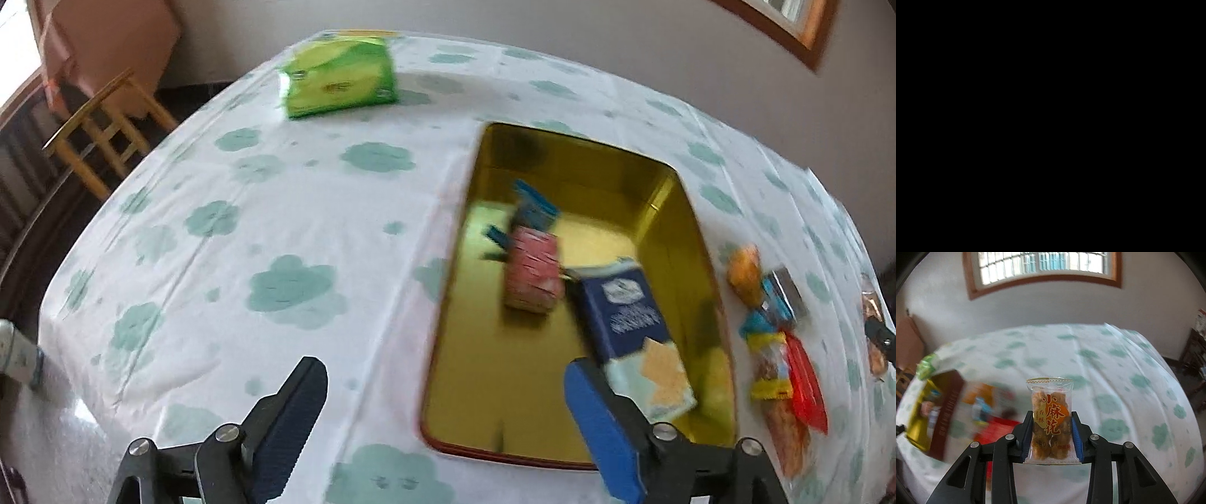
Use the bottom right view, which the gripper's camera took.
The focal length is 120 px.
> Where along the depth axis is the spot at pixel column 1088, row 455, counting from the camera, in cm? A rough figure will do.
6 centimeters
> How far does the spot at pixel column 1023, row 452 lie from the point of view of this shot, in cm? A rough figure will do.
7 centimeters
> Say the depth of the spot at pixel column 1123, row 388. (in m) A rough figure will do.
0.24 meters
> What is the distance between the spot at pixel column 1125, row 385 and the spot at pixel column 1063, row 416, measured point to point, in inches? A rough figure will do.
8 inches
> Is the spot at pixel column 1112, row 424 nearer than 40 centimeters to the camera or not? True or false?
True
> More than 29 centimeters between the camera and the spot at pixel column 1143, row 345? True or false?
True
